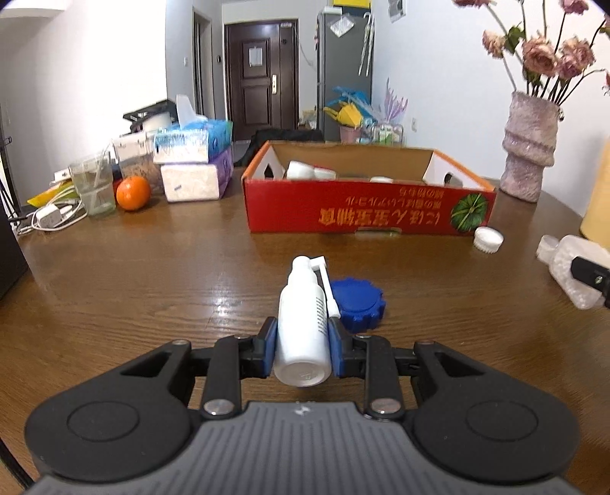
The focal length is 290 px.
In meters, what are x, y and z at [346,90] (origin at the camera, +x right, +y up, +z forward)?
(0.407, 1.564, 2.379)

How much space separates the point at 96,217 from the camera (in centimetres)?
41.5

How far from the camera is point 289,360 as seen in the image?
0.12 metres

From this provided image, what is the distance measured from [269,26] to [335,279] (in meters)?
4.82

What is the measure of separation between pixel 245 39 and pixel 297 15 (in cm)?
92.1

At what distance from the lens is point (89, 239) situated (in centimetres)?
35.1

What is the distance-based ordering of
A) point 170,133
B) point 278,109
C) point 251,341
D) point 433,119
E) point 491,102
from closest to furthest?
1. point 251,341
2. point 170,133
3. point 491,102
4. point 433,119
5. point 278,109

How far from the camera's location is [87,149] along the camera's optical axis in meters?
2.26

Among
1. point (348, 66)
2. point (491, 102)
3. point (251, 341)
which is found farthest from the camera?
point (348, 66)

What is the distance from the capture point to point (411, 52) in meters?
1.52

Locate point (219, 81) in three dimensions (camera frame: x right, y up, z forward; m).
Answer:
(-1.284, 2.617, 3.610)

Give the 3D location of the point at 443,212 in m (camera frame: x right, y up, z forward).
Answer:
(0.177, 0.053, 0.330)

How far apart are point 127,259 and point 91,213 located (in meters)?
0.21

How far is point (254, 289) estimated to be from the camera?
0.27 meters

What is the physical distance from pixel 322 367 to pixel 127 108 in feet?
9.84

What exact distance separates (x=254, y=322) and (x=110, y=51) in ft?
10.23

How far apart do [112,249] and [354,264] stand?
314mm

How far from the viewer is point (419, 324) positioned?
22.3 cm

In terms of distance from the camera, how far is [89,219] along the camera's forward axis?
40.9 cm

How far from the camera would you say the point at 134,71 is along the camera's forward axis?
6.281 feet

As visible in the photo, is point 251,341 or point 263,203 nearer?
point 251,341

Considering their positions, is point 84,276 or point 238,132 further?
point 238,132

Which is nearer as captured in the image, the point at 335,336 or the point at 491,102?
the point at 335,336
